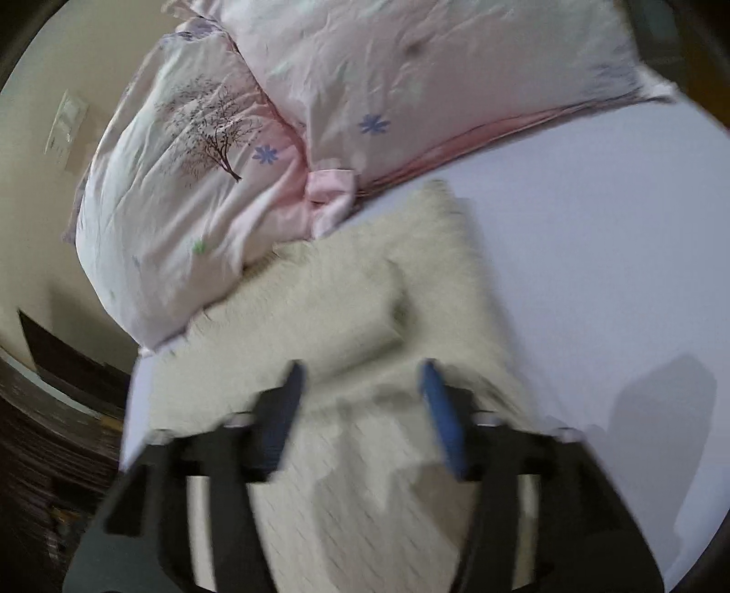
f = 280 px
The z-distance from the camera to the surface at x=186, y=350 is 0.35 m.
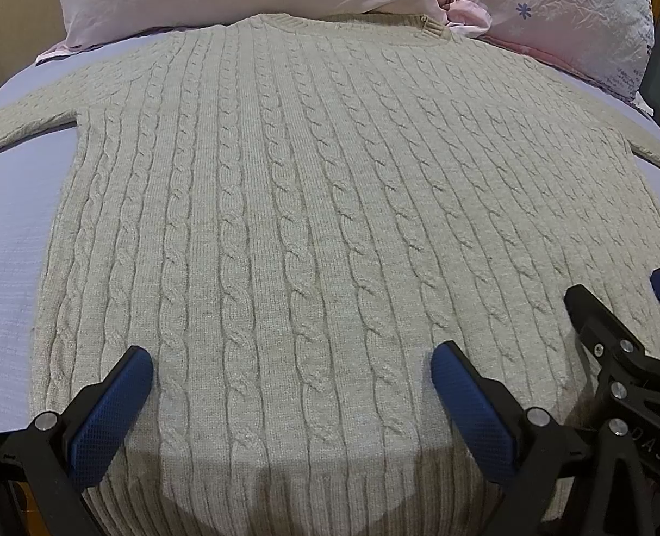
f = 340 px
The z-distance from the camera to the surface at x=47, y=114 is 0.18 m.
